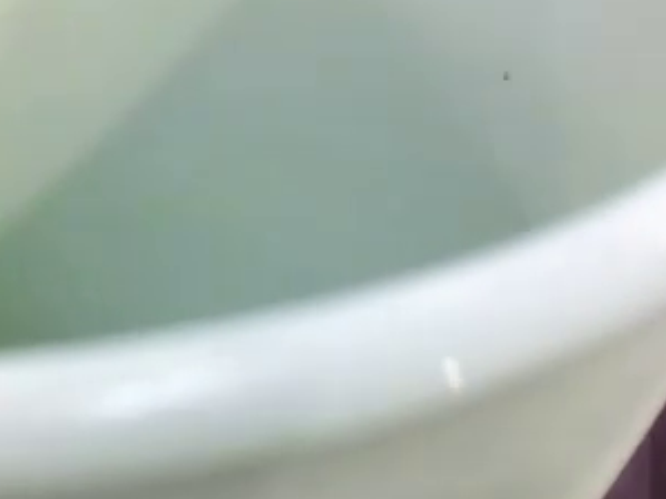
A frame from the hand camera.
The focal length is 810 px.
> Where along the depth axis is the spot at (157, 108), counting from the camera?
12.2 centimetres
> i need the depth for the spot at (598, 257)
4.2 centimetres
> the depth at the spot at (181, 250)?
13.1 centimetres
